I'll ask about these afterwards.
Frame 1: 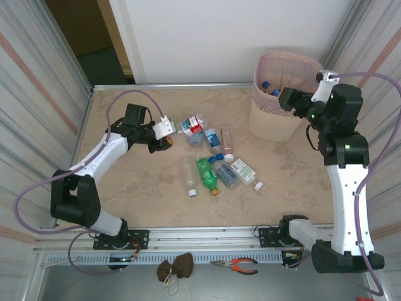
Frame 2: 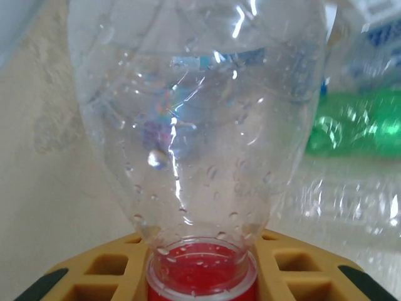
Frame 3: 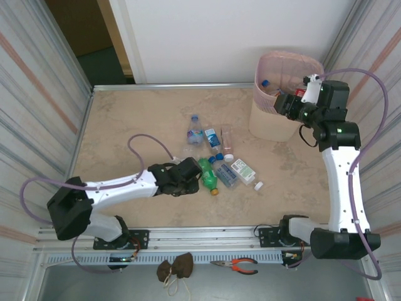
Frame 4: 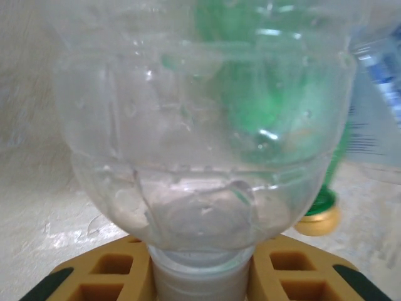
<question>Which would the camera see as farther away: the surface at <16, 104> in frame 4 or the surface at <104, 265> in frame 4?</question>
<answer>The surface at <16, 104> in frame 4</answer>
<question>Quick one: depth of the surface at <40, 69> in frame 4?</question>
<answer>13.1 cm</answer>
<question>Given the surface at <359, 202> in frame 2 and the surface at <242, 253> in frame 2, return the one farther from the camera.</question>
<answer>The surface at <359, 202> in frame 2</answer>
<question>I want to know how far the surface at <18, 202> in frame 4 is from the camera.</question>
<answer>13.5 cm</answer>
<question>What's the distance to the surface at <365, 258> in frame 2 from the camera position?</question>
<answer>20.7 cm</answer>
